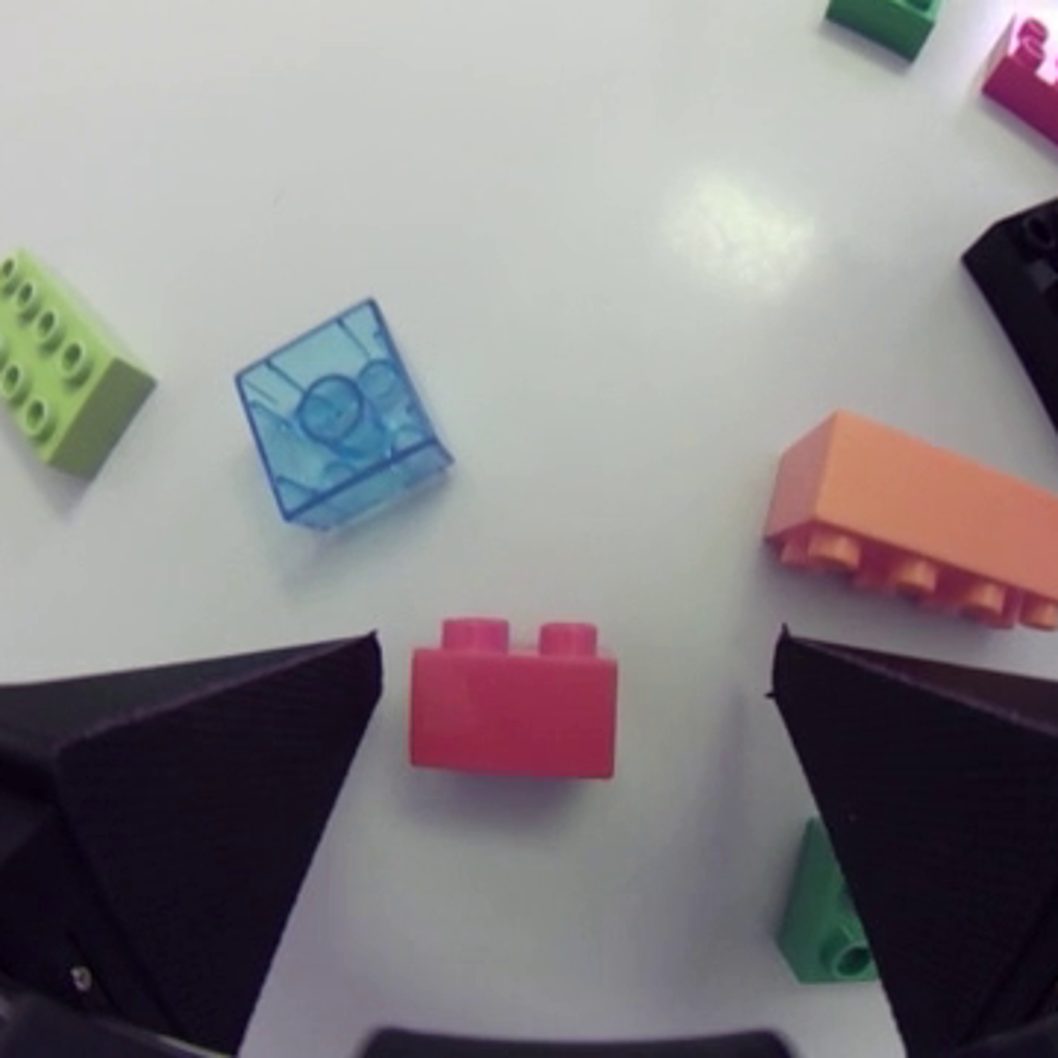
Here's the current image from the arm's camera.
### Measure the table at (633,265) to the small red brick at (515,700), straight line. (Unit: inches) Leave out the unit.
3.7

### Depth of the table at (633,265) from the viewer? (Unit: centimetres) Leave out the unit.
14.1

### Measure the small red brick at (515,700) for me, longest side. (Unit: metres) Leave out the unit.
0.031

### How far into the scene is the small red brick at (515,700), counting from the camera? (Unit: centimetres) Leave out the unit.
9.5

